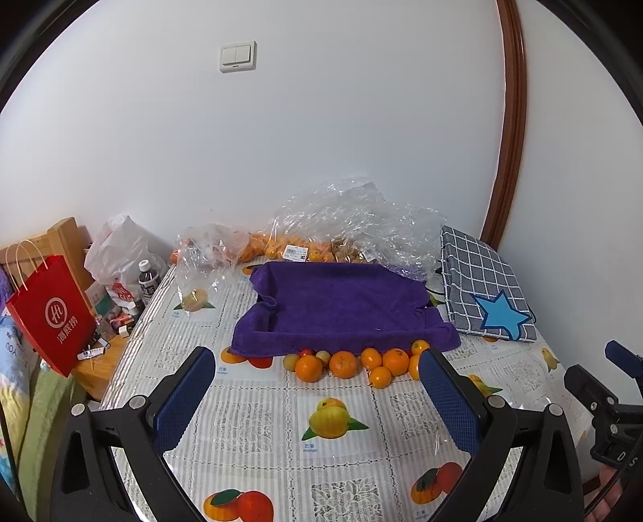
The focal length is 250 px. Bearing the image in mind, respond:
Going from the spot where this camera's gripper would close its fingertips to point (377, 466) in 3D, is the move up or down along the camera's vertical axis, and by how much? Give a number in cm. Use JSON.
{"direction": "down", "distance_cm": 19.2}

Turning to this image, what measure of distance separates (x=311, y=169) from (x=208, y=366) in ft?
1.927

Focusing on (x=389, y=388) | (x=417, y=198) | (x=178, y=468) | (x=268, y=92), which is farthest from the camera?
(x=417, y=198)

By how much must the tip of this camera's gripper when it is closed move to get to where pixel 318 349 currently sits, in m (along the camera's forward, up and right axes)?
(0.234, -0.075, 0.002)

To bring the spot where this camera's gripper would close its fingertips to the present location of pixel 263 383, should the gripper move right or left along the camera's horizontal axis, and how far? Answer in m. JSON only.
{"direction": "left", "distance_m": 0.077}

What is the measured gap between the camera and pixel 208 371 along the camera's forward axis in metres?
0.096

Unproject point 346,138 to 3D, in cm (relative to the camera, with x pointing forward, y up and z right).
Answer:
(55.0, 35.2, 7.3)

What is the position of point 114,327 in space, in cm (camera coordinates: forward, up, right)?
(55.8, -15.1, -62.2)

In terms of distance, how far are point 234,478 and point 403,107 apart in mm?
811

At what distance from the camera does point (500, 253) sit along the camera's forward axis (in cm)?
68.0

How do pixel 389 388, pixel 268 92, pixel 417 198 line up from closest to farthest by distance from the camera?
pixel 389 388
pixel 268 92
pixel 417 198

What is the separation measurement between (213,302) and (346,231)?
345 mm

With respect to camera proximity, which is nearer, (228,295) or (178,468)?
(178,468)

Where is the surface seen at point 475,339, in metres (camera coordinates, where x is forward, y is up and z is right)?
(0.399, -0.120, 0.306)

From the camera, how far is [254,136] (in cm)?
53.1

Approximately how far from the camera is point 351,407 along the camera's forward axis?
30.1 centimetres

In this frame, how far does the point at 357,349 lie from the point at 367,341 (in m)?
0.019

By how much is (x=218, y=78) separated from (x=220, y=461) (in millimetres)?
759

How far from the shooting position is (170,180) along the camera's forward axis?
1.850 feet

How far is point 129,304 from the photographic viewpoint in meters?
0.565

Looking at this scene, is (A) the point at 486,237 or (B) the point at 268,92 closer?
(B) the point at 268,92

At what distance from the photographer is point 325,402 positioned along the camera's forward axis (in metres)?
0.306

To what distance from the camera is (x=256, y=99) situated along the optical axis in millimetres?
477

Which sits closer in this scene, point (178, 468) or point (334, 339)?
point (178, 468)

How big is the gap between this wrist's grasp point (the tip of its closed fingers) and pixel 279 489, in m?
0.221

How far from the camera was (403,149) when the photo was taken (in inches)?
22.41

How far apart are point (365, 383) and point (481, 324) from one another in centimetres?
27.0
